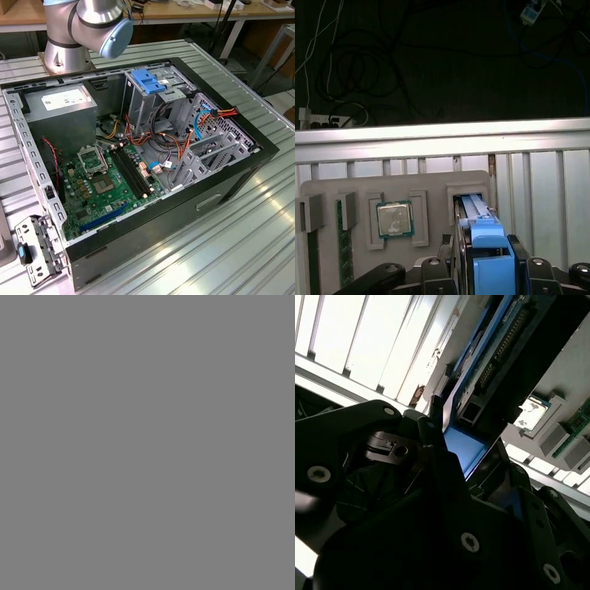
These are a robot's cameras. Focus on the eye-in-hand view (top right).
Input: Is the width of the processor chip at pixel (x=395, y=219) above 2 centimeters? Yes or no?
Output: yes
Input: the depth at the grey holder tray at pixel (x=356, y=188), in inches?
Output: around 10.3 inches
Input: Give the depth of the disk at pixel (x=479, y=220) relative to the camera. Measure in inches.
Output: around 5.6 inches
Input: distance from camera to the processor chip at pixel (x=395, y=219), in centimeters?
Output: around 25.2 centimeters
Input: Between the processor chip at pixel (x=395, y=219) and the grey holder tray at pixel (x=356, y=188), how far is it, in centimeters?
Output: around 5.6 centimeters
